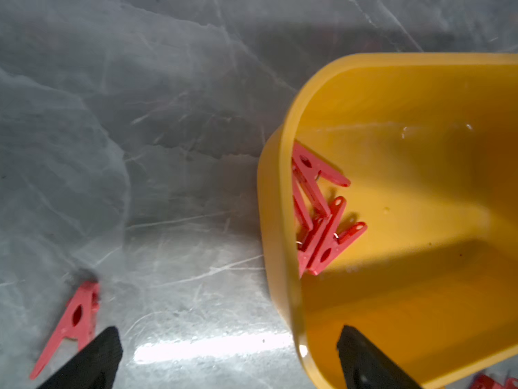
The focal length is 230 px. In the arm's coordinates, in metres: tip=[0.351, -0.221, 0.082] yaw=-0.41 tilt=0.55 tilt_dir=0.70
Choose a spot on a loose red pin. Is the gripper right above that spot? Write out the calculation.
Loose red pin: at (68, 325)
Spot straight below the gripper: (210, 287)
Error right in the image ≈ -0.083 m
Error up in the image ≈ -0.011 m
Image right, in the arm's axes = (cos(yaw), sin(yaw)) = (cos(-0.41), sin(-0.41)) = (0.917, -0.399)
Image up, in the arm's axes = (-sin(yaw), cos(yaw)) = (0.399, 0.917)
Move = error right × image right + error up × image up = -0.083 × (0.917, -0.399) + (-0.011) × (0.399, 0.917) = (-0.081, 0.023) m
Target = tip + move = (0.351, -0.221) + (-0.081, 0.023) = (0.270, -0.198) m
Distance to move = √((-0.081)² + 0.023²) = 0.084 m
Lined up (within 0.02 m)? 0.084 ≥ 0.02, so no
